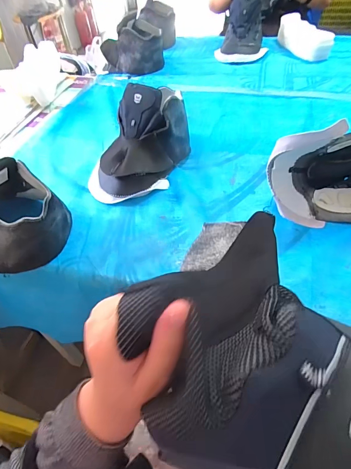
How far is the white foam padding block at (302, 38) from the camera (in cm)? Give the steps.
Opposite edges: (279, 24), (330, 53)
Actual size ~ 20.9 cm
Size in the image = sqrt((330 - 279)**2 + (53 - 24)**2) = 59 px
Focal length ~ 310 px
Distance from the camera = focal length * actual size / size in the image = 310 * 20.9 / 59 = 109.8 cm
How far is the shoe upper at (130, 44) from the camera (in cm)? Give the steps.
Opposite edges: (100, 48), (163, 48)
Actual size ~ 22.8 cm
Size in the image = 163 - 100 = 63 px
Distance from the camera = focal length * actual size / size in the image = 310 * 22.8 / 63 = 112.2 cm
